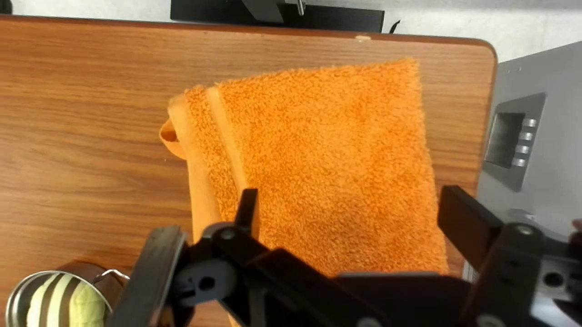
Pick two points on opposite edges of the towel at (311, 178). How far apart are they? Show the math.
Real span ≈ 18.5 cm
Edge pixels: (190, 194), (431, 163)
Span in the image = sqrt((431 - 190)^2 + (194 - 163)^2) = 243 px
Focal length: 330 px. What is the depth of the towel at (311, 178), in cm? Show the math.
Depth = focal length * real span / span in the image = 330 * 18.5 / 243 = 25.1 cm
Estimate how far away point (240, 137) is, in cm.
25.4
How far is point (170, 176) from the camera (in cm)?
28.8
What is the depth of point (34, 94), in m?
0.290
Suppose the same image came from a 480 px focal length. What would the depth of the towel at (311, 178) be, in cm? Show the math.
Depth = focal length * real span / span in the image = 480 * 18.5 / 243 = 36.5 cm
